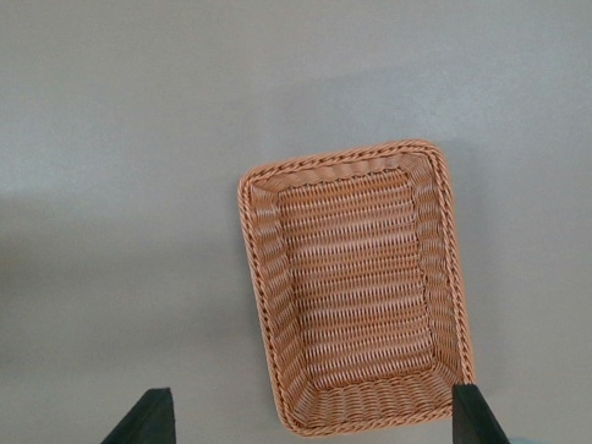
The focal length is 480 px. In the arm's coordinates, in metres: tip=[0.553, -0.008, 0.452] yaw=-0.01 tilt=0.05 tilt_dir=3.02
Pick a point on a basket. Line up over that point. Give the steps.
Basket: pixel (349, 229)
Going straight down, the gripper lands at: (351, 230)
Offset right in the picture ≈ -0.003 m
Offset up in the picture ≈ 0.001 m
Picture right, in the arm's axes = (cos(yaw), sin(yaw)) = (cos(-0.01), sin(-0.01)) = (1.000, -0.010)
Picture up, in the arm's axes = (-sin(yaw), cos(yaw)) = (0.010, 1.000)
Move = offset right × picture right + offset up × picture up = -0.003 × (1.000, -0.010) + 0.001 × (0.010, 1.000) = (-0.003, 0.001) m
Target = tip + move = (0.553, -0.008) + (-0.003, 0.001) = (0.550, -0.007) m
Distance to move = √((-0.003)² + 0.001²) = 0.003 m
Lined up already (within 0.02 m)? 0.003 < 0.02, so yes
